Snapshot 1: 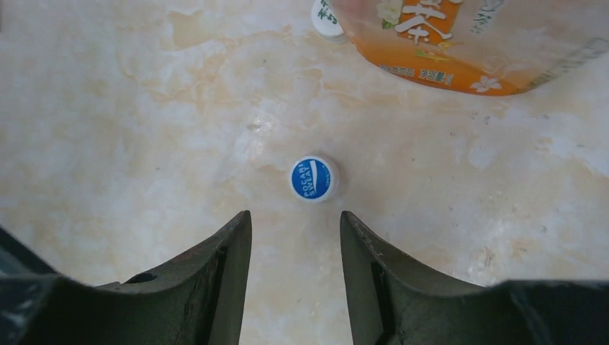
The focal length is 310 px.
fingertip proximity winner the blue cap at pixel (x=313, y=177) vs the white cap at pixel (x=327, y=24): blue cap
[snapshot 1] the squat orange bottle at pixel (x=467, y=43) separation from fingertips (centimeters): 10.6
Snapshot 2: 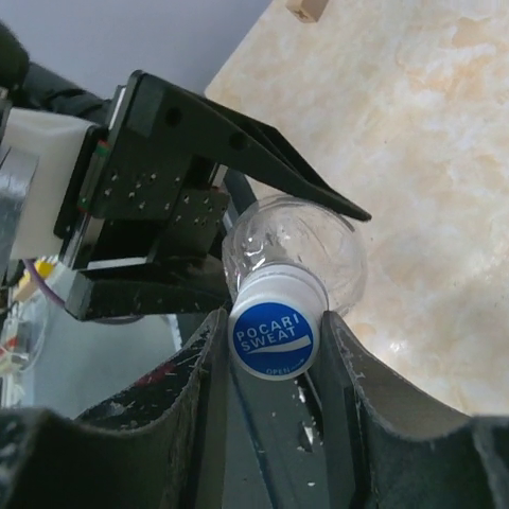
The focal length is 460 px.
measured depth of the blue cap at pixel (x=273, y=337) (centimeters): 13.8
